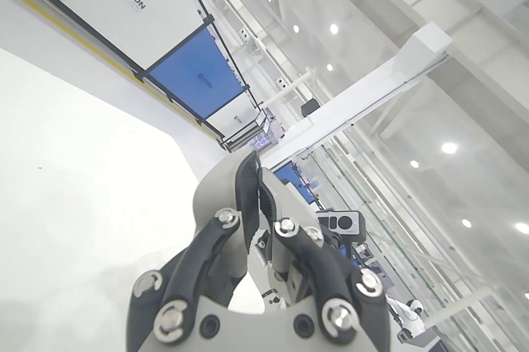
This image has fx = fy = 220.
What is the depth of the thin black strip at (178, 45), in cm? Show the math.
Physical size ≈ 94.3 cm
Endpoints: (147, 73), (212, 16)
Apparent size = √((212 − 147)² + (73 − 16)²) = 86 px
Depth = focal length × physical size / apparent size = 220 × 94.3 / 86 = 241.2 cm
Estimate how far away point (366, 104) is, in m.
2.800
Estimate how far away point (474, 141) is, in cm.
277.4
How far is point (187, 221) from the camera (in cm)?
51.2
